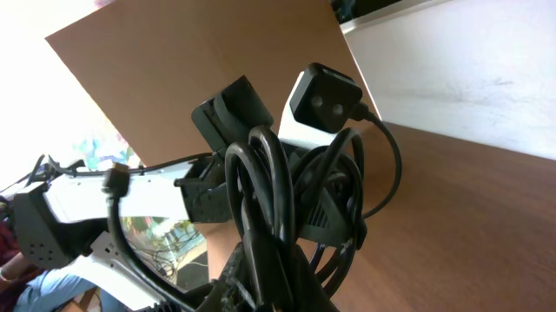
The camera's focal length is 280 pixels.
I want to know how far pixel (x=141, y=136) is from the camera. approx. 89.6 centimeters
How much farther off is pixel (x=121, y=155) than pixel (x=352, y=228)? approx. 208.9 centimeters
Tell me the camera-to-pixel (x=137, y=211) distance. approx. 34.3 centimeters
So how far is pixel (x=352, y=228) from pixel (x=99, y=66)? approx. 91.1 centimeters
